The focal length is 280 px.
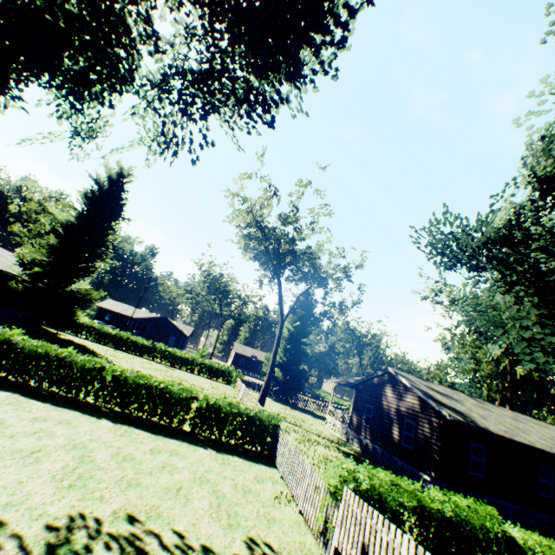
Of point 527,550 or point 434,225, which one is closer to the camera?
point 527,550

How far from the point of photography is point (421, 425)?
1742cm

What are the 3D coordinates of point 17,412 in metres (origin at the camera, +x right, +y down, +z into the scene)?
(-8.82, 4.58, 9.42)

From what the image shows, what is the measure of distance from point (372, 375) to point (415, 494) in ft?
53.8

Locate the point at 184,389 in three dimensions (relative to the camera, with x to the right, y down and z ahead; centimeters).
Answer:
(-461, 556, 1373)

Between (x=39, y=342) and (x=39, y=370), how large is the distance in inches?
61.7

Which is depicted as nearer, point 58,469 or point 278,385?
point 58,469

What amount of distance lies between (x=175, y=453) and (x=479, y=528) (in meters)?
9.77

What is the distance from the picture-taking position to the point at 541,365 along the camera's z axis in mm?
14336

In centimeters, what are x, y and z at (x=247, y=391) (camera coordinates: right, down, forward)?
(-273, 1041, 2534)

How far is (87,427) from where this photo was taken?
10.1m

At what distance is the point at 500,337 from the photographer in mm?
16984

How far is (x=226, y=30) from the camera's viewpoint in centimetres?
939

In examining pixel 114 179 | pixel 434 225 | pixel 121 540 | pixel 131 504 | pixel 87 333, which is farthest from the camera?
pixel 87 333

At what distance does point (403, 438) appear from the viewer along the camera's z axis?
1844cm

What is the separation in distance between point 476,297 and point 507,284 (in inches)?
269

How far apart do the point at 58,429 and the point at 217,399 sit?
615 centimetres

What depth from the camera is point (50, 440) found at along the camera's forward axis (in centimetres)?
838

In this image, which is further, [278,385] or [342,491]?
[278,385]

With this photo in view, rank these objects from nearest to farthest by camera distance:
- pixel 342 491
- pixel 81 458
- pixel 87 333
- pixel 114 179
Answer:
pixel 342 491 → pixel 81 458 → pixel 114 179 → pixel 87 333

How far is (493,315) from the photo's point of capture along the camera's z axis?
19.1 m

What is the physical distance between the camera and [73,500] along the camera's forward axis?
617 cm

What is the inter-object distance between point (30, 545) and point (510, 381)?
141 ft
